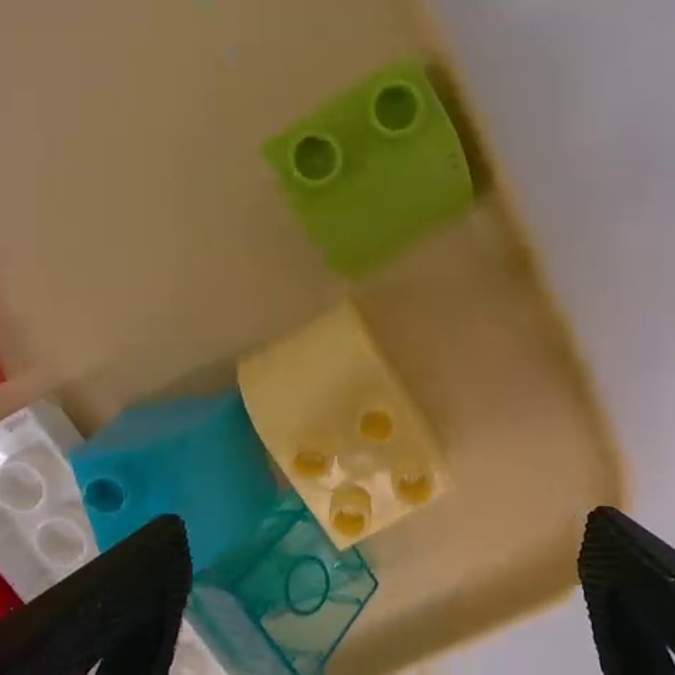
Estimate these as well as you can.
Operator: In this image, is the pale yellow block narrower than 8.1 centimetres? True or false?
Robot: True.
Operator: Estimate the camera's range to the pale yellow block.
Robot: Approx. 12.2 centimetres.
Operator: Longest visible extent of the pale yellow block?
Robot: Approx. 5.0 centimetres.
